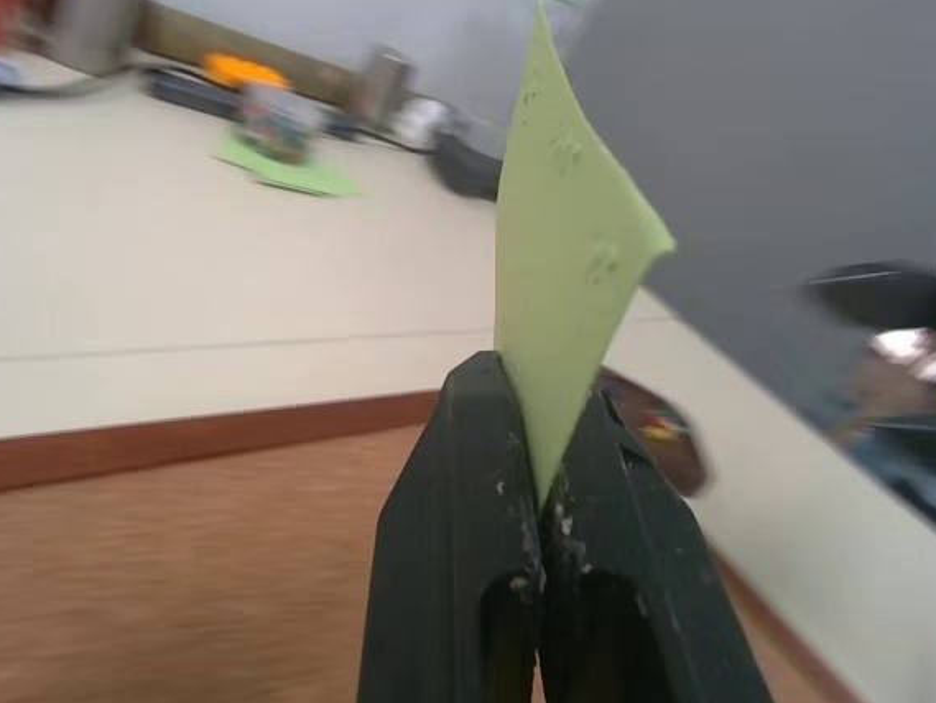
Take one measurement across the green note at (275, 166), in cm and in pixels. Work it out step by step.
Physical size ≈ 11.4 cm
Edges: (219, 150), (361, 191)
Size in pixels = √((361 - 219)² + (191 - 150)²) = 148 px
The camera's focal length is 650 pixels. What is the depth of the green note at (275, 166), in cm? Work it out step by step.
Depth = focal length × physical size / size in pixels = 650 × 11.4 / 148 = 50.1 cm
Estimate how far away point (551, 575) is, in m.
0.06
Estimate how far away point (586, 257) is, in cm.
6.6
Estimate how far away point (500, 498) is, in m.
0.06
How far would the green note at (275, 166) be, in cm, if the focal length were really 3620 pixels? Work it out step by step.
Depth = focal length × physical size / size in pixels = 3620 × 11.4 / 148 = 278.8 cm
